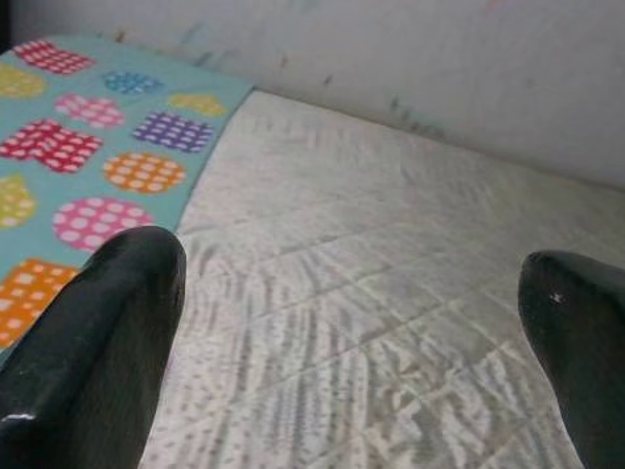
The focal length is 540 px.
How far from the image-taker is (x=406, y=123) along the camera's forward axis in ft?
4.553

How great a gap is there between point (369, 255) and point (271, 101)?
1.968ft

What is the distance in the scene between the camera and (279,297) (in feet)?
2.261

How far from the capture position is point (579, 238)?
109.8 centimetres

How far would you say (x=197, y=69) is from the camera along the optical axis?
4.261 feet

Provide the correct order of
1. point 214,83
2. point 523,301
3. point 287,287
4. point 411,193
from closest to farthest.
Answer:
point 523,301
point 287,287
point 411,193
point 214,83

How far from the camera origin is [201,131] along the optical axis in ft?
3.381

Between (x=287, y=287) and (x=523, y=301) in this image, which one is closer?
(x=523, y=301)

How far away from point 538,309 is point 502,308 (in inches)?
29.62

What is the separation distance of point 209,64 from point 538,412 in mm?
1074

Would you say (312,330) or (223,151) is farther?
(223,151)

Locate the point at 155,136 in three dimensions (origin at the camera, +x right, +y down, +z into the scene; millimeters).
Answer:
(-278, -174, 962)

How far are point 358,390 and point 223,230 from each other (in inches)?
12.56

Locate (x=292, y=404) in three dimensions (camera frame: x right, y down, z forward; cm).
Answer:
(-2.0, 17.3, 55.0)

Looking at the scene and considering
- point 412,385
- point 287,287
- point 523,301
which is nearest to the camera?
point 523,301

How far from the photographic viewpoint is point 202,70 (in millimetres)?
1299

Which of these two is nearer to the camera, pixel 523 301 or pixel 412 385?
pixel 523 301

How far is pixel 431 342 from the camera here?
69.1 cm

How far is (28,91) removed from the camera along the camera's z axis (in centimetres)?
96.1

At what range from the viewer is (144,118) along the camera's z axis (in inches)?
39.68

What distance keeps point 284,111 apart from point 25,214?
0.677m

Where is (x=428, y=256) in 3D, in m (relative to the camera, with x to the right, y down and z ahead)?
(0.188, 0.036, 0.868)

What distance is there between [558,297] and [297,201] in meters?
0.827
